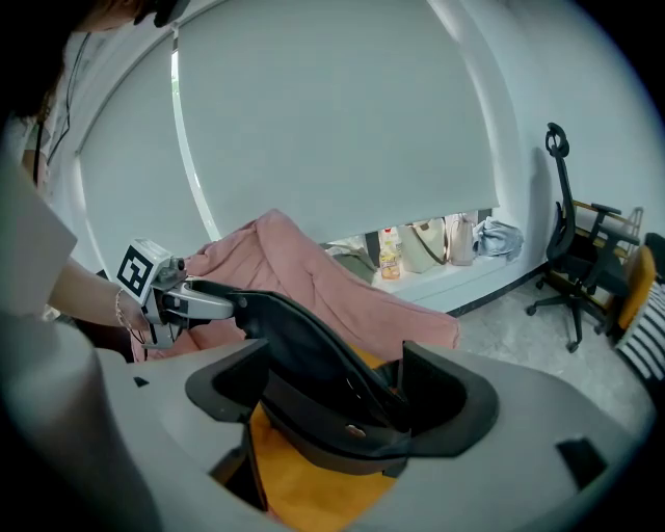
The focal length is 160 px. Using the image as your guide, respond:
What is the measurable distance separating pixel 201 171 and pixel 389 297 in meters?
1.064

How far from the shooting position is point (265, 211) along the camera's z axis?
2.450 feet

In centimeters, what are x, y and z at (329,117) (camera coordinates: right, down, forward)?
(-1.4, -68.4, 57.6)

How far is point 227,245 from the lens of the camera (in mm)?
495

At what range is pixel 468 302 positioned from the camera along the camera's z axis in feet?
2.650

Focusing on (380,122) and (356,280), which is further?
(380,122)

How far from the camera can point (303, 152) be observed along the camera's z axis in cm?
64.1

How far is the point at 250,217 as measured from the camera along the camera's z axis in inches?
29.71

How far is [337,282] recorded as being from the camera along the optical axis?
0.462m

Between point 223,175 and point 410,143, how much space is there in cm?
96.8

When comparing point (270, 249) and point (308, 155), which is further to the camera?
point (308, 155)

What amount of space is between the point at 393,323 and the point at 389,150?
2.538 feet

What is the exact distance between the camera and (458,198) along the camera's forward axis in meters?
0.738

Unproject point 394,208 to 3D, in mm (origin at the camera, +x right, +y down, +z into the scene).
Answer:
(319, -290, 761)

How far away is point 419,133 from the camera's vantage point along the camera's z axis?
60.5 cm

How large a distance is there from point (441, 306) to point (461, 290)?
0.156m

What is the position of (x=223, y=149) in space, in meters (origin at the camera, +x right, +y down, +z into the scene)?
(-0.554, -0.585, 0.595)

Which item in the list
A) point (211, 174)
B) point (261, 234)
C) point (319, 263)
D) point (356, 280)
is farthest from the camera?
point (211, 174)

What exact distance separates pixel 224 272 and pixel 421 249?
2.946 feet

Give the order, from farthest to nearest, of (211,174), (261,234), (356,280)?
(211,174) → (261,234) → (356,280)

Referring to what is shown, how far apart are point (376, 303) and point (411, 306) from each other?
8.4 centimetres

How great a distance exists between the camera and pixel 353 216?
77.4cm

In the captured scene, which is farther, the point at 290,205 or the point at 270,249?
the point at 290,205
